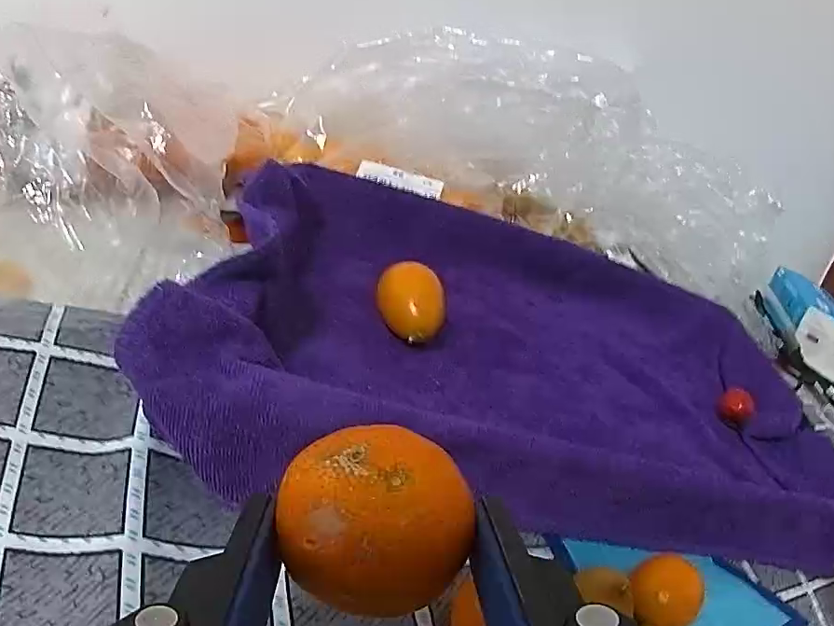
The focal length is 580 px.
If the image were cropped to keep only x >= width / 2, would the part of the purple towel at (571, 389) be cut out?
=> no
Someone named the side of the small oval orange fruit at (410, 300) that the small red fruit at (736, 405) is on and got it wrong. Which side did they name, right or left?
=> left
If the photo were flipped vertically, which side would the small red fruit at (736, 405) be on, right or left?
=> right
